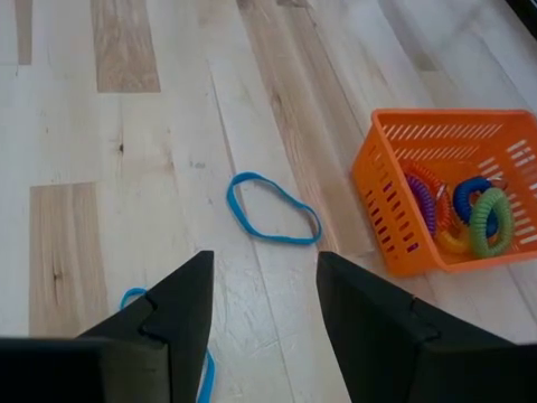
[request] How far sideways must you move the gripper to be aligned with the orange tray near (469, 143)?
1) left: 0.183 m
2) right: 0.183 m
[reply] 2
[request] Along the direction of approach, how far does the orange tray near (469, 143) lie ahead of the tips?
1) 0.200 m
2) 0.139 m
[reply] 1
